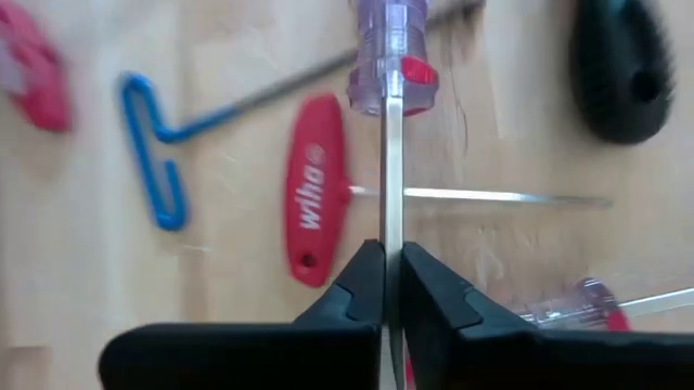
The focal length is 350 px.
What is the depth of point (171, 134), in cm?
16.7
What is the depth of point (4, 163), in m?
0.185
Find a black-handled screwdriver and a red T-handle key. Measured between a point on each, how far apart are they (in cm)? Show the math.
Black-handled screwdriver: pixel (622, 65), depth ≈ 11.6 cm
Red T-handle key: pixel (312, 186), depth ≈ 14.0 cm
Difference in the image plane ≈ 11.3 cm
Depth difference = 14.0 − 11.6 = 2.4 cm
Distance = √(difference in the image plane² + depth difference²) = √(11.3² + 2.4²) = 11.6 cm
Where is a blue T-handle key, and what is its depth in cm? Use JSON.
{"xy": [144, 150], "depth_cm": 16.9}
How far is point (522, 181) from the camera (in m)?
0.142
